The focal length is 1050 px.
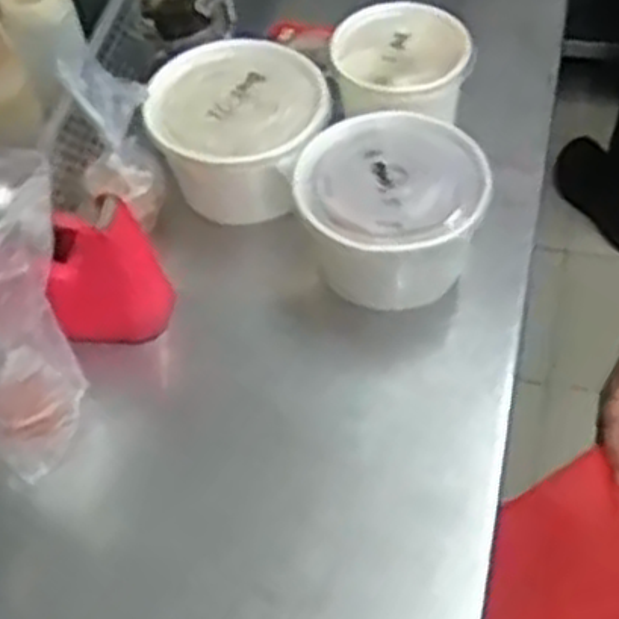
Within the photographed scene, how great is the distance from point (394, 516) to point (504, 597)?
0.401 feet

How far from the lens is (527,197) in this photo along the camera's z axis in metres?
0.84

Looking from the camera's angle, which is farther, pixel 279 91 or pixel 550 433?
pixel 550 433

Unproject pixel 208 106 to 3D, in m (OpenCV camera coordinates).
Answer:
(-0.075, -0.151, 0.795)

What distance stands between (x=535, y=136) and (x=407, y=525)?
1.292 ft

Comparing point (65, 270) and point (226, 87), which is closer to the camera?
point (65, 270)

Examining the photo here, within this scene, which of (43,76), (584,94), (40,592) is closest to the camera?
(40,592)

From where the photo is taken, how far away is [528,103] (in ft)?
2.98

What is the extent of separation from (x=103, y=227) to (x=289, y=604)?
0.28 m

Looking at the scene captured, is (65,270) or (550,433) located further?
(550,433)

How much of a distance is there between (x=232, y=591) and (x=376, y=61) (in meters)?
0.43

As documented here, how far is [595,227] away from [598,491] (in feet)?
4.33

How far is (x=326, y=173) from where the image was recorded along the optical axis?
0.75 metres

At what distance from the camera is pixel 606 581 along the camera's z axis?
73.3cm

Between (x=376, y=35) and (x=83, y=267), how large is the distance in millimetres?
301

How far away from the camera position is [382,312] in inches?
30.49

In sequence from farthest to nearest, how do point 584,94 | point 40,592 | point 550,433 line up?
point 584,94 → point 550,433 → point 40,592

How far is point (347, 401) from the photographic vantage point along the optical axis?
71.8cm

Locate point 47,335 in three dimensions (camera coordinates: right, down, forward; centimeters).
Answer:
(-16.8, 1.7, 68.2)

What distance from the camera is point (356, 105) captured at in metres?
0.83

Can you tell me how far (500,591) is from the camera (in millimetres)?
719

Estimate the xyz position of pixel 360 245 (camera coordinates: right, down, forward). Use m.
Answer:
(0.035, -0.042, 0.705)

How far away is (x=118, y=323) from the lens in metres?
0.75
